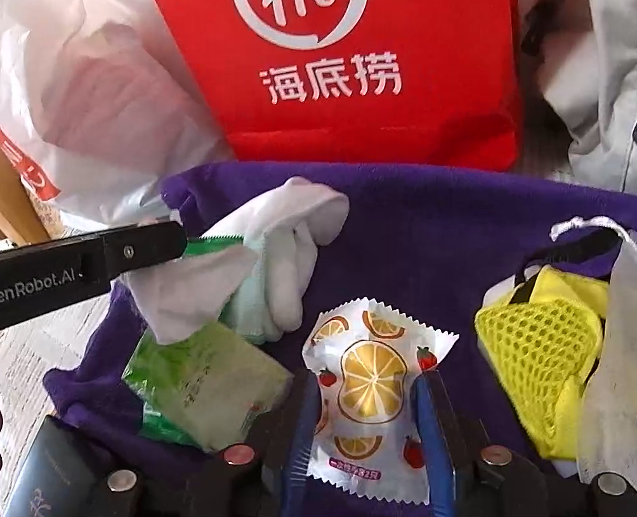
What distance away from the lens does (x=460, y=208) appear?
22.4cm

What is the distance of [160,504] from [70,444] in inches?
5.06

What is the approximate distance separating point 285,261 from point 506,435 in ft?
0.464

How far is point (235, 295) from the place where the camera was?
0.674 ft

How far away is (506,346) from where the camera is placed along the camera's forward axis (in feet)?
0.331

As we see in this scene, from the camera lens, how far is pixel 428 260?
22.1 centimetres

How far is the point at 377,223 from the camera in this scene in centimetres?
24.8

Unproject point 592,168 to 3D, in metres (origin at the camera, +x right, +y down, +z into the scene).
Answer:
(0.174, -0.062, 0.202)

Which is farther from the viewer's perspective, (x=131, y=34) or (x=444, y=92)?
(x=131, y=34)

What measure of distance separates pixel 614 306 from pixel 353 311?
0.083 metres

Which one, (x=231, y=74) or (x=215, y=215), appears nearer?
(x=231, y=74)

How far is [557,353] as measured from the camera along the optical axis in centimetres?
8.7

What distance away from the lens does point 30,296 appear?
0.292 ft

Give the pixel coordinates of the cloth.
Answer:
(193, 294)

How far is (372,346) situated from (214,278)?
7.5cm

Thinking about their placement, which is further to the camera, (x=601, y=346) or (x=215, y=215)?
(x=215, y=215)

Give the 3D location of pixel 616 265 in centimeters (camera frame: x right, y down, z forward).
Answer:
(10.0, 0.1, 10.4)

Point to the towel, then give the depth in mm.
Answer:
(453, 244), 222 mm

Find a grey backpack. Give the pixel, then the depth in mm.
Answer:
(630, 73), 151 mm

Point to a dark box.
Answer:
(47, 504)

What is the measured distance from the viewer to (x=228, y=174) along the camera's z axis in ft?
0.954

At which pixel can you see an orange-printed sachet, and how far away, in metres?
[367,390], 0.115 metres
